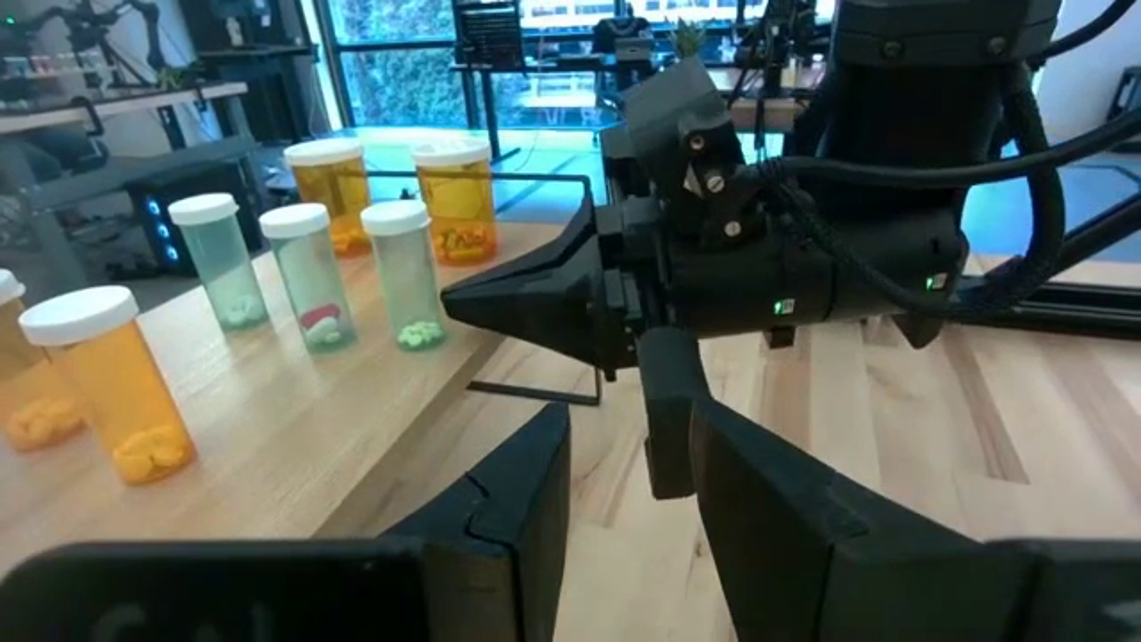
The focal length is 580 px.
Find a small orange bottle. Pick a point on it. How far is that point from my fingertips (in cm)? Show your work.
Where the fingertips would meet: pixel (630, 427), depth ≈ 11.0 cm
Small orange bottle: pixel (81, 323), depth ≈ 16.2 cm
Forward = object depth − fingertip depth = 16.2 − 11.0 = 5.2 cm
Right of the fingertips ≈ -15.1 cm
Down from the fingertips ≈ -2.0 cm
Total distance = √(forward² + right² + down²) = √(5.2² + (-15.1)² + (-2.0)²) = 16.1 cm
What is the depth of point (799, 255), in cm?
21.8
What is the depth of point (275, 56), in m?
3.56
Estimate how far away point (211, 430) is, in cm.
21.0
